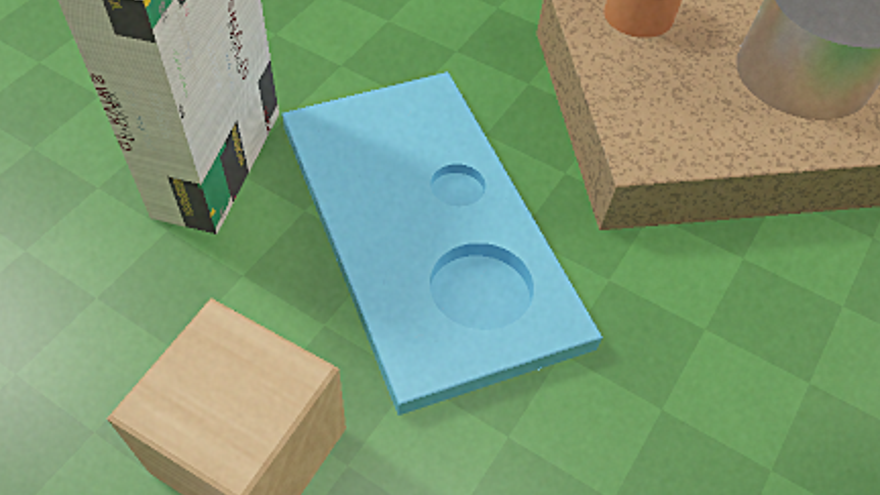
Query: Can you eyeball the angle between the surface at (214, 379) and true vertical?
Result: Approx. 90 degrees
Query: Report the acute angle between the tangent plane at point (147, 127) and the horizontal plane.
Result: Approx. 90 degrees
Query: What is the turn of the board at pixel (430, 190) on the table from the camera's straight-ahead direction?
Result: Approx. 26 degrees
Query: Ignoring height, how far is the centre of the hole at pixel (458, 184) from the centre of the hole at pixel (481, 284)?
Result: Approx. 4.8 centimeters
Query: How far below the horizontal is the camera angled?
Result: Approx. 53 degrees
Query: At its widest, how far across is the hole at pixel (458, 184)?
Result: Approx. 2.2 centimeters
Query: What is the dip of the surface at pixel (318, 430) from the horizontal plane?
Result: Approx. 90 degrees
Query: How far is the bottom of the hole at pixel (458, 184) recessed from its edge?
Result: Approx. 0.5 centimeters
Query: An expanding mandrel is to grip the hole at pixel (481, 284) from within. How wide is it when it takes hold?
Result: Approx. 3.8 centimeters
